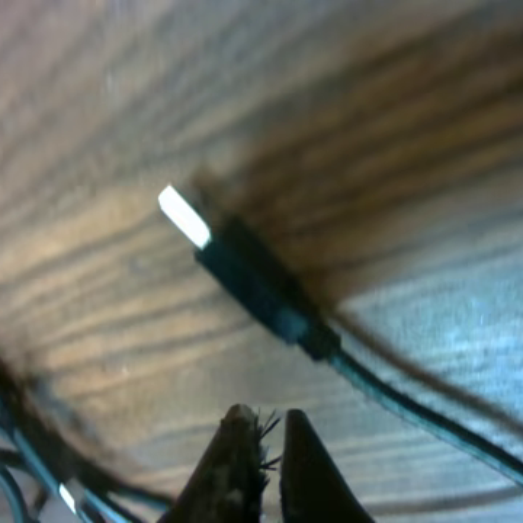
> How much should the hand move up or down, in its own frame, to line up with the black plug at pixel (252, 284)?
up 23 mm
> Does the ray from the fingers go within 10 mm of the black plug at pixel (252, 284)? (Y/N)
N
